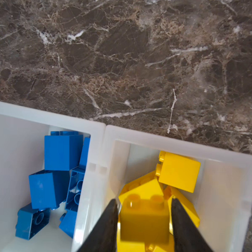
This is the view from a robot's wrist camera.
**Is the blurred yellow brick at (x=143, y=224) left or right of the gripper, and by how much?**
Right: 0.1 centimetres.

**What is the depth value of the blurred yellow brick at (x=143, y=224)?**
8.3 centimetres.

